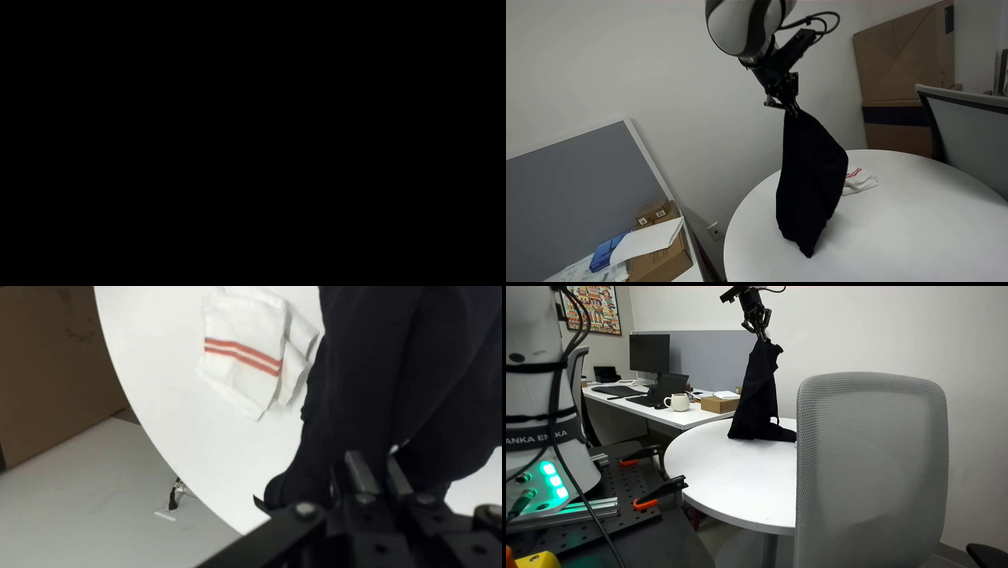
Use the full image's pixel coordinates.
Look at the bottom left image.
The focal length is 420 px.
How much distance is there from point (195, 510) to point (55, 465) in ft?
1.69

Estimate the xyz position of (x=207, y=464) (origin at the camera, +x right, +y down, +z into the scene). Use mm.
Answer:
(-77, 68, 789)

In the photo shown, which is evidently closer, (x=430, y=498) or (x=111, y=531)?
(x=430, y=498)

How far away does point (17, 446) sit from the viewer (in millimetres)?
1414

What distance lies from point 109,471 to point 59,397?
31.6 cm

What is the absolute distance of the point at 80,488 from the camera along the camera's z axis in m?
1.35

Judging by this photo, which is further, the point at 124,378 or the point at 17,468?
the point at 17,468

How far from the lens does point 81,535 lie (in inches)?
46.25

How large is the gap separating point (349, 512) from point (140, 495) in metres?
1.28

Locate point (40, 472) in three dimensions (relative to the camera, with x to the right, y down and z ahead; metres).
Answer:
(-0.665, 0.146, 1.415)

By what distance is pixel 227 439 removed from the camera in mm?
745

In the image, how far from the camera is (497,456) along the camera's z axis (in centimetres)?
53.8

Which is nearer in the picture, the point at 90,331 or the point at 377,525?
the point at 377,525

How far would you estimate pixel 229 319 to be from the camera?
24.54 inches

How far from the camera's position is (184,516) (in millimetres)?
1254

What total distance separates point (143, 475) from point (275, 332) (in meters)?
0.97

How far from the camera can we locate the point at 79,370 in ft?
5.11
